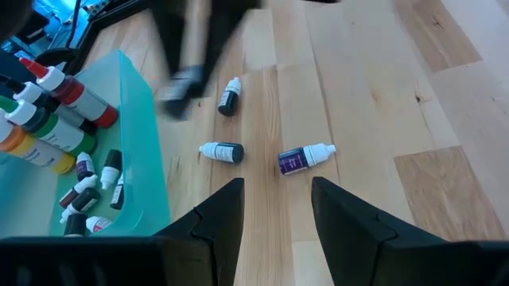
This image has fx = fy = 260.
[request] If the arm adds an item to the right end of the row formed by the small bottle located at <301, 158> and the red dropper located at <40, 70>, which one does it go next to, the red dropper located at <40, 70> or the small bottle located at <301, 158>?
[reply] the small bottle
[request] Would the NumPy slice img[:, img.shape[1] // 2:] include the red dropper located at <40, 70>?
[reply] no
